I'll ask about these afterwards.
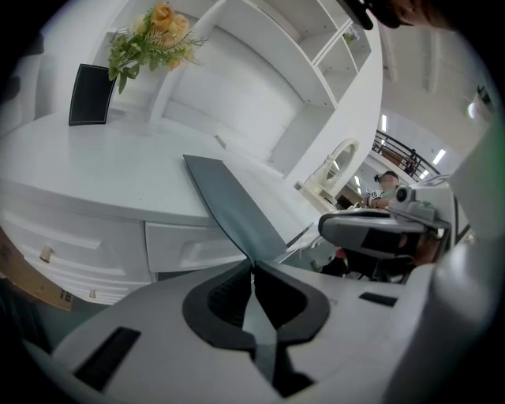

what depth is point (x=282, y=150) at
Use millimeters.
Roughly 749 millimetres from the viewpoint.

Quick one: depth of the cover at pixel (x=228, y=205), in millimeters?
It's 153 millimetres away.

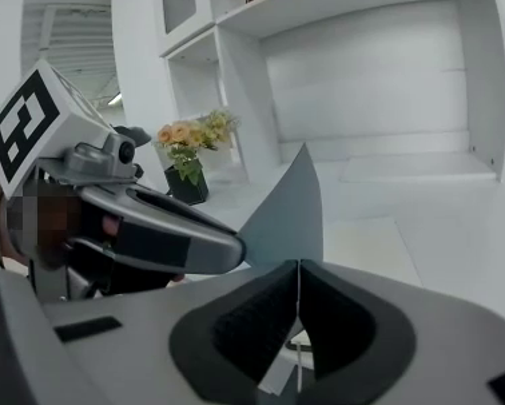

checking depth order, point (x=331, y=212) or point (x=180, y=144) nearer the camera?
Point (x=331, y=212) is closest.

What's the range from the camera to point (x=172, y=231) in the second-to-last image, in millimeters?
Its depth is about 117 millimetres.

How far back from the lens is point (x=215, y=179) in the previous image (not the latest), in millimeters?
182 millimetres or so.

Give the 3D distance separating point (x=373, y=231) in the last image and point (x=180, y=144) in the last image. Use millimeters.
Approximately 434 millimetres.

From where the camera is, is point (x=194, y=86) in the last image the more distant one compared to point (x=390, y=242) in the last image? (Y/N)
Y

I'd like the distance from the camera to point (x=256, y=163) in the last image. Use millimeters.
The depth is 681 millimetres.

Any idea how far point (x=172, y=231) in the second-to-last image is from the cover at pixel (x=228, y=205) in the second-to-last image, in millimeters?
Estimated: 74 millimetres.

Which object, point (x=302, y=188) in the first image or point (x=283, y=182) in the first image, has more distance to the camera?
Point (x=302, y=188) in the first image, I'd say.

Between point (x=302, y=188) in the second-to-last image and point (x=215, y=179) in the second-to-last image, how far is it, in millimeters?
Close to 1160 millimetres.

